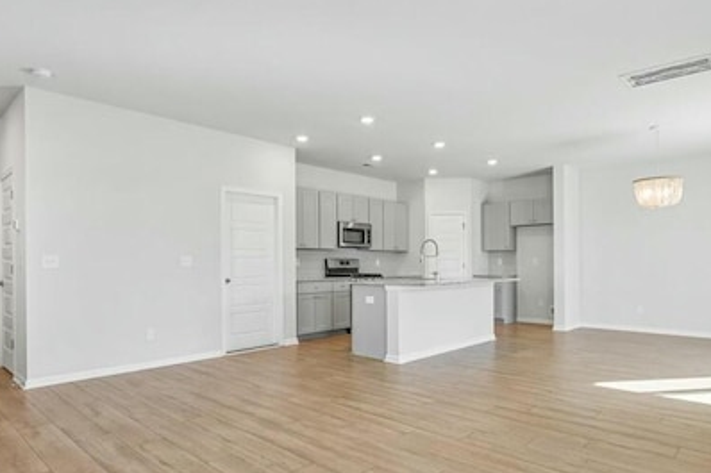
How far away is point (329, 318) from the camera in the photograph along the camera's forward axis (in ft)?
24.6

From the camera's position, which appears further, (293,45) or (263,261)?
(263,261)

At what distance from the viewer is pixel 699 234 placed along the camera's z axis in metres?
6.93

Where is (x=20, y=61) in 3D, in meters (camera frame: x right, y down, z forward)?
(-2.56, -1.33, 3.89)

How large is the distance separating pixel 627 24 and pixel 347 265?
5.85m

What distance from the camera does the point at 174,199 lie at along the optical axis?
17.9 feet

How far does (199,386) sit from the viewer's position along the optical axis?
442cm

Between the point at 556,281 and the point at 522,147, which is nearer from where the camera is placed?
the point at 522,147

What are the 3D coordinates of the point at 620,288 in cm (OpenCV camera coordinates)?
(431, 85, 768)

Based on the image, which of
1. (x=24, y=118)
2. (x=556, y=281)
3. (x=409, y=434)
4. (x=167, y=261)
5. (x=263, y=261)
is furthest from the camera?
(x=556, y=281)

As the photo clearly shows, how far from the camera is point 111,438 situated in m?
3.15

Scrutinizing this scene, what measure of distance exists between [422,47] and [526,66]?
3.03 ft

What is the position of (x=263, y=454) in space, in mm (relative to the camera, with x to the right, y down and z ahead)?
(-543, 1301, 2851)

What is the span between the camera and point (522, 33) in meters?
3.27

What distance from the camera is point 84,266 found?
4770mm

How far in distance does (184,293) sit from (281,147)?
2314mm

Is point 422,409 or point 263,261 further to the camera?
point 263,261

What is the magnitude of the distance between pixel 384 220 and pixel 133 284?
4.74 m

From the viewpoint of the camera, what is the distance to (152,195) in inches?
208

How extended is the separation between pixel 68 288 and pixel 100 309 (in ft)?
1.18

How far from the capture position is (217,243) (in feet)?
19.0

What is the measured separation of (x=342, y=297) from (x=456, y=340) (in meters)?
2.20

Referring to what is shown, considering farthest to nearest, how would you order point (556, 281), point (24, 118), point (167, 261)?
point (556, 281) > point (167, 261) > point (24, 118)
